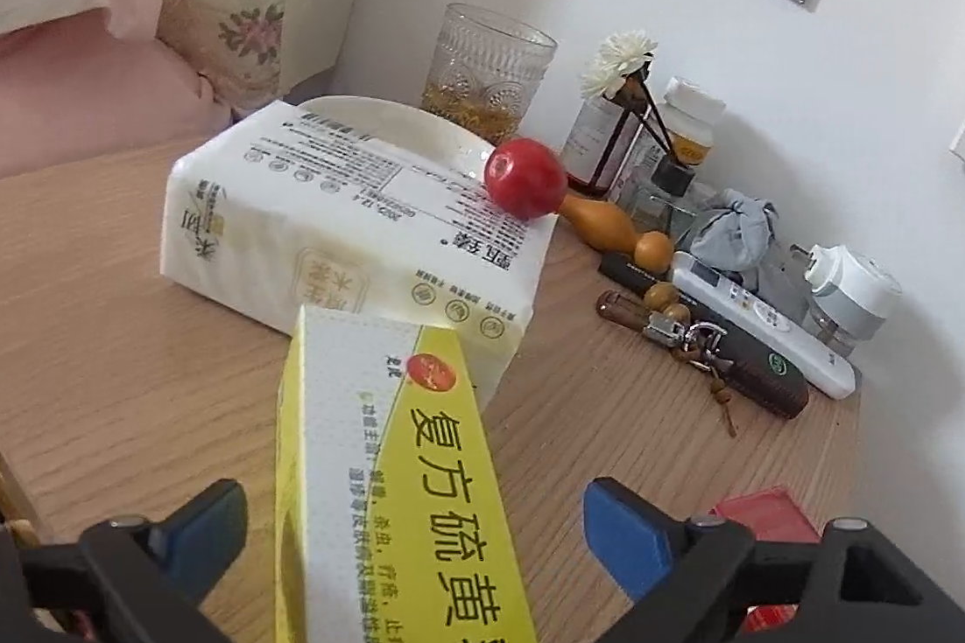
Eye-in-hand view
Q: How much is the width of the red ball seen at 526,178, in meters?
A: Roughly 0.031 meters
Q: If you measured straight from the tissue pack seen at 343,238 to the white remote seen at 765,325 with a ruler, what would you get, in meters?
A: Roughly 0.271 meters
